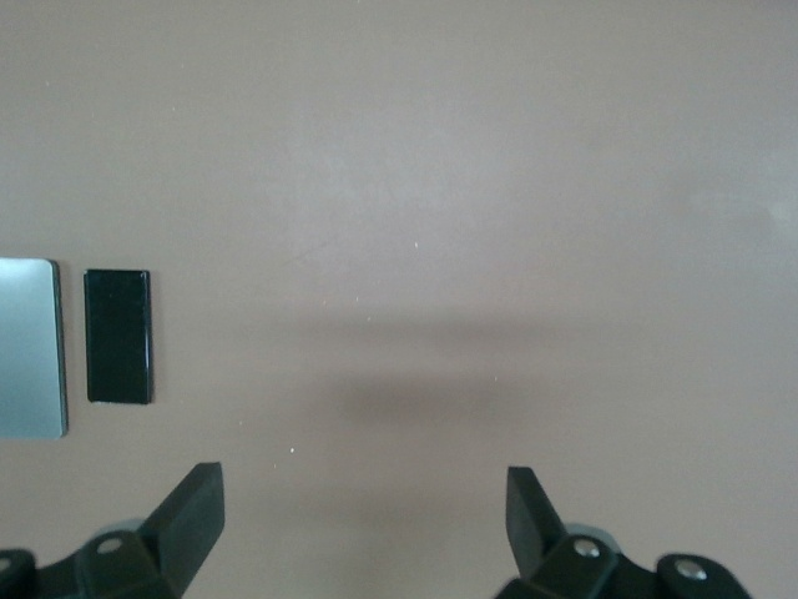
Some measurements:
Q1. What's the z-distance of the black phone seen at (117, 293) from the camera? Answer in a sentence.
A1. Seen from the camera, the black phone seen at (117, 293) lies at a depth of 548 mm.

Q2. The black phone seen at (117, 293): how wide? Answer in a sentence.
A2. A gripper closing on the black phone seen at (117, 293) needs an opening of about 76 mm.

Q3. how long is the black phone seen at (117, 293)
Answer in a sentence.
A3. The true length of the black phone seen at (117, 293), not its pixel size, is 156 mm.

